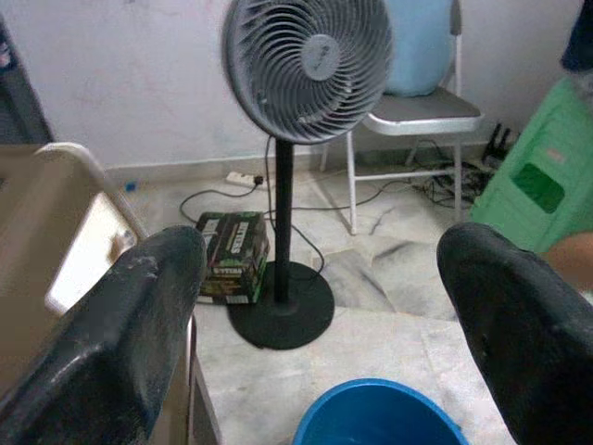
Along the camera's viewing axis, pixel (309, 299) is 39 in out.
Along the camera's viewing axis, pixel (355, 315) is 39 in out.
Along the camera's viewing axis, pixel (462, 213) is 52 in out.
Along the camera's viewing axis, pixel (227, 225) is 40 in out.
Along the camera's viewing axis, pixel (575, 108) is 34 in out.
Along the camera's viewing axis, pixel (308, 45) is 21 in out.
